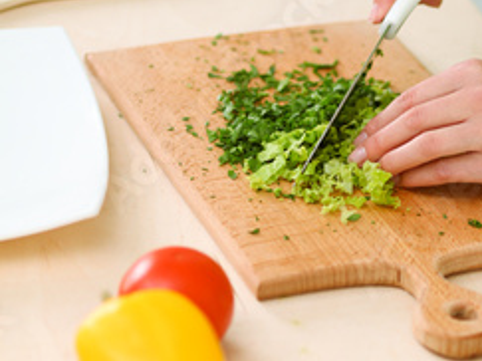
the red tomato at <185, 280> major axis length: 2.3 in
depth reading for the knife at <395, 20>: 44.7 in
